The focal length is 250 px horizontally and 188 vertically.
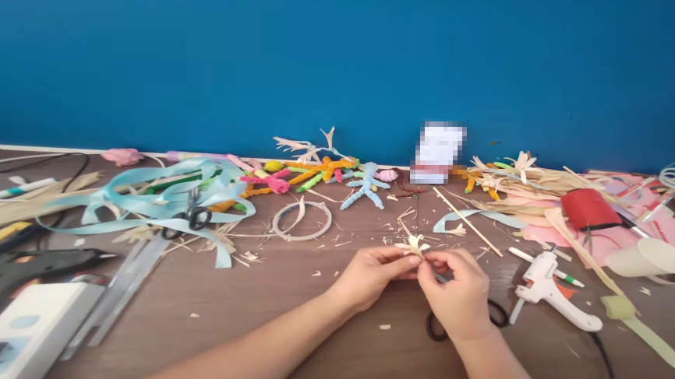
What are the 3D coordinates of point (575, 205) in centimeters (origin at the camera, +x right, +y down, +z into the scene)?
(41.7, 3.9, 36.3)

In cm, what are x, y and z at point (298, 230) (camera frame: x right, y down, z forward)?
(-5.5, 8.3, 40.9)

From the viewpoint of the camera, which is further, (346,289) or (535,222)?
(535,222)

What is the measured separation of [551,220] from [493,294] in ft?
0.694

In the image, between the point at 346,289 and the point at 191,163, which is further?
the point at 191,163

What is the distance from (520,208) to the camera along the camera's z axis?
0.399 meters

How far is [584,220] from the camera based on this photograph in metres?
0.341

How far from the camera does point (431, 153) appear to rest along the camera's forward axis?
0.405 metres

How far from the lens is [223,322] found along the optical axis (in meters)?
0.325

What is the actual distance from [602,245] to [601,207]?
97mm

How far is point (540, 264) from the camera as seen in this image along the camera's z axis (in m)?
0.317

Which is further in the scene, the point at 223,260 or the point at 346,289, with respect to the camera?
the point at 223,260

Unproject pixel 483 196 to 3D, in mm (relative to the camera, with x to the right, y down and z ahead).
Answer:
(285, 18, 446)

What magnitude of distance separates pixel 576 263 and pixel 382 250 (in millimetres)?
341

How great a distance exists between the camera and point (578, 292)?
1.013 feet

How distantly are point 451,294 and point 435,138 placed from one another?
308mm

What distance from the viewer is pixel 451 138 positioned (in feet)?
1.299

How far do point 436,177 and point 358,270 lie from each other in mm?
280

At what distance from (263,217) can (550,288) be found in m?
0.444

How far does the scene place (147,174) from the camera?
482mm

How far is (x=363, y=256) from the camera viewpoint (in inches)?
12.05
